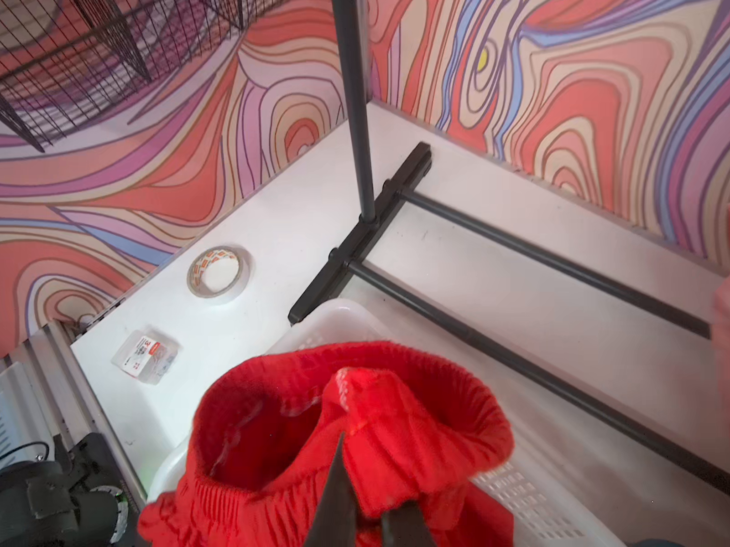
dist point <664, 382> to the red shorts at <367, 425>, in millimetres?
484 millimetres.
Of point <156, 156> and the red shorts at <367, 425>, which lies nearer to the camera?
The red shorts at <367, 425>.
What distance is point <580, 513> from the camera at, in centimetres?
25.0 centimetres.
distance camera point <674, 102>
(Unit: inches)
15.8 inches.
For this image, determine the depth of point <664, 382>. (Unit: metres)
0.383 metres.
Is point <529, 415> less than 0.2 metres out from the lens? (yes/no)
No.
